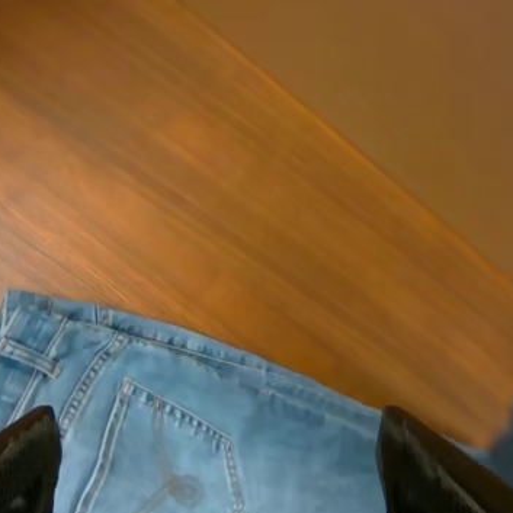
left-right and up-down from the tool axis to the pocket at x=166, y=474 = 5.0cm to the left / 27.4cm down
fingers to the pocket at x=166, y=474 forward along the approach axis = 21.6cm
